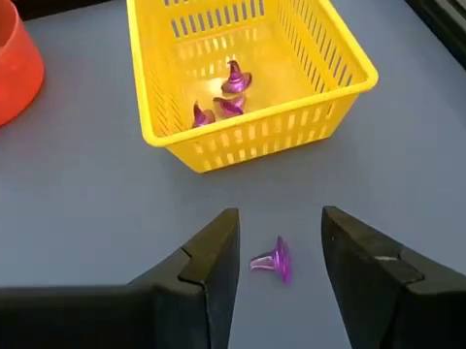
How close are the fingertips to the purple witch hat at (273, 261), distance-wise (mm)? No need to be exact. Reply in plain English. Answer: Straight-line range from the fingertips to the purple witch hat at (273, 261): 65 millimetres.
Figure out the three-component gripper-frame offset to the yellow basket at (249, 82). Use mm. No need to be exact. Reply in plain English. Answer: From the current fingertip position, the yellow basket at (249, 82) is reached by moving 9 millimetres to the left, 36 millimetres up and 140 millimetres forward.
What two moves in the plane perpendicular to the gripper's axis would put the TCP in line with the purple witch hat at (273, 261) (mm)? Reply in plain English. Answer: The alignment correction needed for the purple witch hat at (273, 261) in the tool frame is 3 millimetres to the right and 47 millimetres down.
